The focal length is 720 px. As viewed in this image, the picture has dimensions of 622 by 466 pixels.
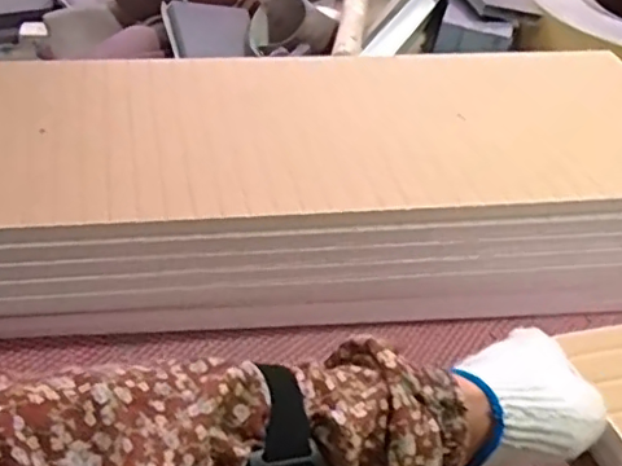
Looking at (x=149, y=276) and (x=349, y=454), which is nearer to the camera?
(x=349, y=454)

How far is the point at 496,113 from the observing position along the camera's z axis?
707 mm

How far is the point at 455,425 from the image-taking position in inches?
14.23

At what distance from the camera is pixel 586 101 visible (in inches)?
28.73

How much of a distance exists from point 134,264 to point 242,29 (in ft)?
1.15

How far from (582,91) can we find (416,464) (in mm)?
511

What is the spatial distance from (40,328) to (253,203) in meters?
0.19

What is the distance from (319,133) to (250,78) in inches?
3.37

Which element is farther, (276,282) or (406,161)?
(406,161)

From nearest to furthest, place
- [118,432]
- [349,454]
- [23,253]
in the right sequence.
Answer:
1. [118,432]
2. [349,454]
3. [23,253]

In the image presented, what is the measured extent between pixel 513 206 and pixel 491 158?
0.429 feet

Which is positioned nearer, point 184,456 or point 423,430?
point 184,456

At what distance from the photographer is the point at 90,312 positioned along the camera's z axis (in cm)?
54.6

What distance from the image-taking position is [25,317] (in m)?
0.53

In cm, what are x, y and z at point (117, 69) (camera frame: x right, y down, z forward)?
(-17.5, -14.8, 62.7)

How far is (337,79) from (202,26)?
0.18 meters

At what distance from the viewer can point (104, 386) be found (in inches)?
11.62

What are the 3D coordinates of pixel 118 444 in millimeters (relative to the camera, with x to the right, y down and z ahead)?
(-77, 84, 282)

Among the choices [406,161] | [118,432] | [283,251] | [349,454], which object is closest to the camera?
[118,432]

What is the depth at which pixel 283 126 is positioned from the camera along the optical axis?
2.013ft

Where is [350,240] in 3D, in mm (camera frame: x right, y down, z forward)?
(28, 5, 548)

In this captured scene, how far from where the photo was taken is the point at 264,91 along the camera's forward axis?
63.6cm

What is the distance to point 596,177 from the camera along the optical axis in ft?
2.29
